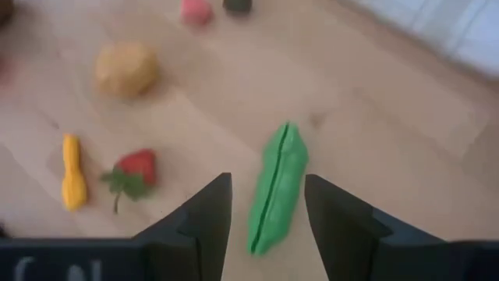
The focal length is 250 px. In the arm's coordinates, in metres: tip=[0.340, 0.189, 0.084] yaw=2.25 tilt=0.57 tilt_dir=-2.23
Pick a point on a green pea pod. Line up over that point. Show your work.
Green pea pod: pixel (284, 153)
Where the gripper would land: (278, 183)
Error right in the image: about 0.005 m
Error up in the image: about 0.022 m
Image right, in the arm's axes = (cos(yaw), sin(yaw)) = (cos(2.25), sin(2.25)) = (-0.628, 0.778)
Image up, in the arm's axes = (-sin(yaw), cos(yaw)) = (-0.778, -0.628)
Move = error right * image right + error up * image up = 0.005 * (-0.628, 0.778) + 0.022 * (-0.778, -0.628) = (-0.020, -0.010) m
New position = tip + move = (0.340, 0.189) + (-0.020, -0.010) = (0.320, 0.179) m
Length of the move = sqrt((-0.020)^2 + (-0.010)^2) = 0.022 m
Lined up before moving (within 0.02 m)? 0.022 >= 0.02, so no
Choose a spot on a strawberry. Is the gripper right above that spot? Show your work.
Strawberry: pixel (130, 179)
Where the gripper would land: (278, 183)
Error right in the image: about -0.118 m
Error up in the image: about 0.004 m
Image right, in the arm's axes = (cos(yaw), sin(yaw)) = (cos(2.25), sin(2.25)) = (-0.628, 0.778)
Image up, in the arm's axes = (-sin(yaw), cos(yaw)) = (-0.778, -0.628)
Move = error right * image right + error up * image up = -0.118 * (-0.628, 0.778) + 0.004 * (-0.778, -0.628) = (0.071, -0.094) m
New position = tip + move = (0.340, 0.189) + (0.071, -0.094) = (0.411, 0.095) m
Length of the move = sqrt(0.071^2 + (-0.094)^2) = 0.118 m
Lined up (within 0.02 m)? 0.118 >= 0.02, so no
